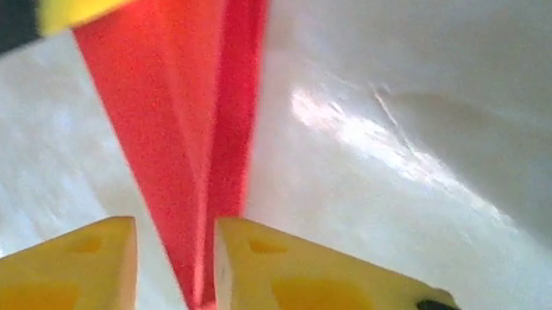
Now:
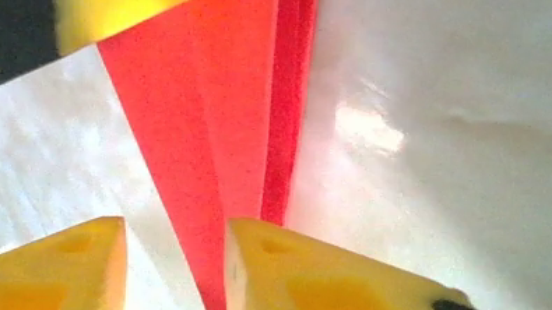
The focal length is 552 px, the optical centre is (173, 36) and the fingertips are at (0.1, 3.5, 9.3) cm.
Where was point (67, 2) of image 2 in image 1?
out of view
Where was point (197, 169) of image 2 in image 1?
[165, 147]
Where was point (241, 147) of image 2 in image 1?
[203, 123]
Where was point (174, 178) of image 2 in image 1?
[145, 157]
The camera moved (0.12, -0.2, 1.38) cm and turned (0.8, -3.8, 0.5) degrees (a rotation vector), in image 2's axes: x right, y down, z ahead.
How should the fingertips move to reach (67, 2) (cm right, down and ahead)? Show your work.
Same point in image 1: out of view, so can't triangulate
Depth ≈ 9.1 cm
Right of the camera = (x - centre x) * depth / focal length = (67 - 173) * 9.1 / 552 = -1.7 cm
Down from the camera = (y - centre y) * depth / focal length = (2 - 36) * 9.1 / 552 = -0.6 cm
Offset = (right, down, depth) - fingertips = (-1.7, -0.6, 9.1) - (0.1, 3.5, 9.3) = (-1.8, -4.1, -0.2) cm
If I closed now, would that point be between the fingertips? no
